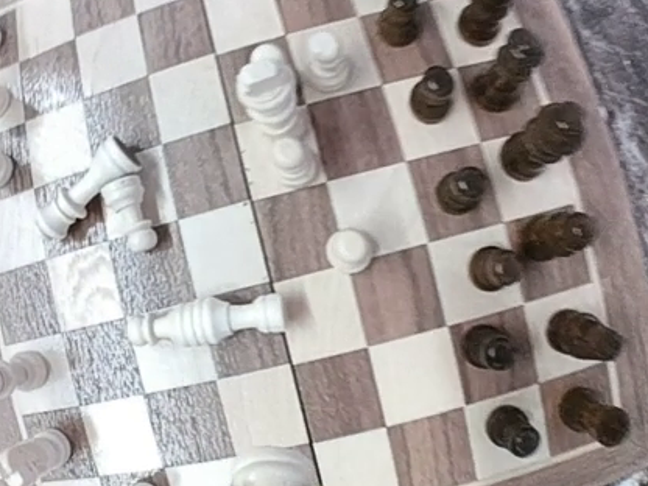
From where the picture was taken, the spot at <243, 366> is about 190 mm away.
In camera coordinates, the spot at <61, 316> has a depth of 194 mm.
When the spot at <279, 421> and the spot at <559, 123> are compared by camera distance, the farther is the spot at <279, 421>.
The distance from the camera to the spot at <105, 83> is 200 mm.
The spot at <105, 83> and the spot at <243, 366> sit about 127 mm from each other.
